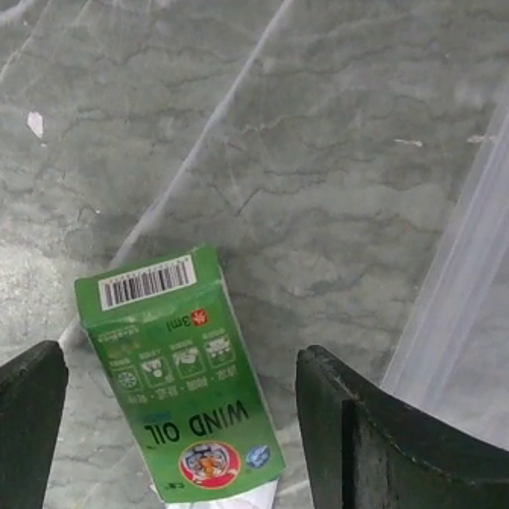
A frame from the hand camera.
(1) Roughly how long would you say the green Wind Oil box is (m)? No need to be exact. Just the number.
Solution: 0.06
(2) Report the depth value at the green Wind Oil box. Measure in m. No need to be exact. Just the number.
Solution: 0.13
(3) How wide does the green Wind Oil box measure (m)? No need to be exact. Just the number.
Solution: 0.03
